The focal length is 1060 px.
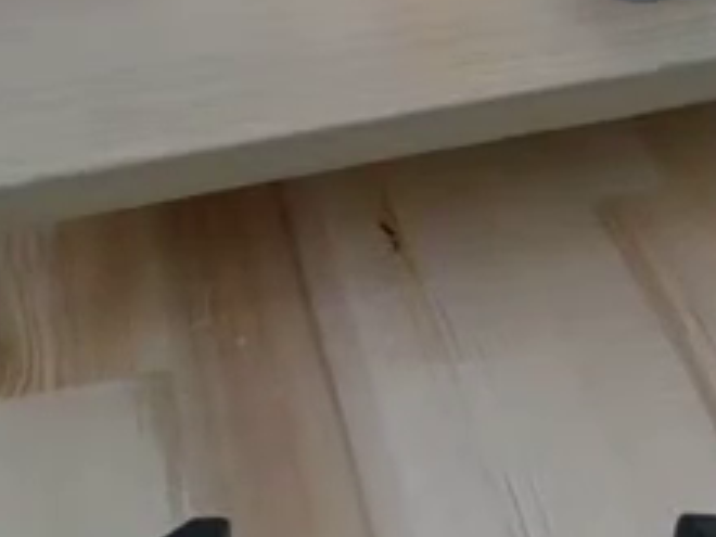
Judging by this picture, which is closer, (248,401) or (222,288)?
(248,401)

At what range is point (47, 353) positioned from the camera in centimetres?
25.0

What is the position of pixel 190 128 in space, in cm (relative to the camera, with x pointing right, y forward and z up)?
(-3.5, 23.1, 2.9)

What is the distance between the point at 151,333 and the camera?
0.253m

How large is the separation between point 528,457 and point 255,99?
9.7cm

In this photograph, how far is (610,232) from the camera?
0.882ft

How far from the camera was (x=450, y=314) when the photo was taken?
0.253m

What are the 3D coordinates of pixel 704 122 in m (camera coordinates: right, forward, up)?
(0.095, 0.296, 0.039)

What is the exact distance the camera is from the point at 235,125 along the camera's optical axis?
0.232 metres

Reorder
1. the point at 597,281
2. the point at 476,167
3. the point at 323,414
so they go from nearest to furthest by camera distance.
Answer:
the point at 323,414 → the point at 597,281 → the point at 476,167

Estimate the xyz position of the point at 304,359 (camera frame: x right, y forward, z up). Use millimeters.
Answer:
(-12, 245, -21)

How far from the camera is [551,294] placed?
25.5cm

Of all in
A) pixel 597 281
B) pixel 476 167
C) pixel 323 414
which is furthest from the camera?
pixel 476 167

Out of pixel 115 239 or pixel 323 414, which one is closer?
pixel 323 414

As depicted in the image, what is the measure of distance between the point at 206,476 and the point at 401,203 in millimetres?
92

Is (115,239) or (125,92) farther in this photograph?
(115,239)

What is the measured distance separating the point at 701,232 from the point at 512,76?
68 mm

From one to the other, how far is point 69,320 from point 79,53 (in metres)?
0.062

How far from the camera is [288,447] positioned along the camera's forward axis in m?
0.229

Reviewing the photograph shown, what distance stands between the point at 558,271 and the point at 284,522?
0.093 metres

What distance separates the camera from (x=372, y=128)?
23.3cm

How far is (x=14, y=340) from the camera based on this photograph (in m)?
0.253

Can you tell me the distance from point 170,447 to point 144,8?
4.17 inches
